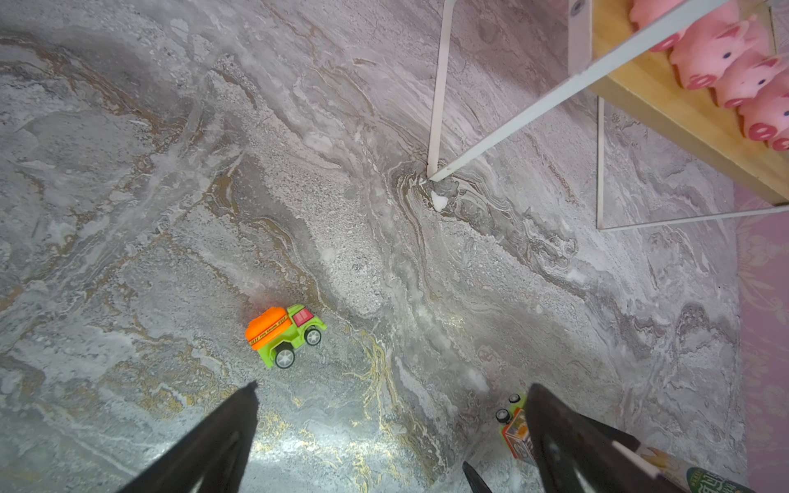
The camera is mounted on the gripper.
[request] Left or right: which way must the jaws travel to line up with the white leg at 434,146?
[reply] right
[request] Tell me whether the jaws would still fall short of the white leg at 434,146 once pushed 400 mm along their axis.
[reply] no
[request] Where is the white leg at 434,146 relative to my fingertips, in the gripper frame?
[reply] right by 45 mm, up by 41 mm, forward by 242 mm
